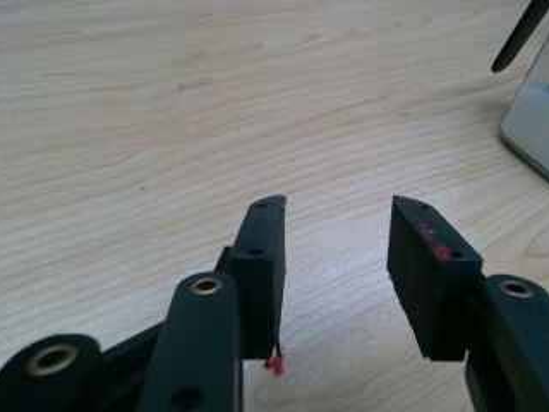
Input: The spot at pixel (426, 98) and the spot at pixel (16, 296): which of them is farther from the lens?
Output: the spot at pixel (426, 98)
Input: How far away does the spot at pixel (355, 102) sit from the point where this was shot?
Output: 22.9 cm
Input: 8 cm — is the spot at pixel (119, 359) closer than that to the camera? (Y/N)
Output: Y
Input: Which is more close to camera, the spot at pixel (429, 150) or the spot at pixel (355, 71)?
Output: the spot at pixel (429, 150)
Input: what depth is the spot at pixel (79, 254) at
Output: 15.0 cm
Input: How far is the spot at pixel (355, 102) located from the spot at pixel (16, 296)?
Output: 19.5 cm
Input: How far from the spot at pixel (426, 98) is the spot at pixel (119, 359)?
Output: 23.4 cm
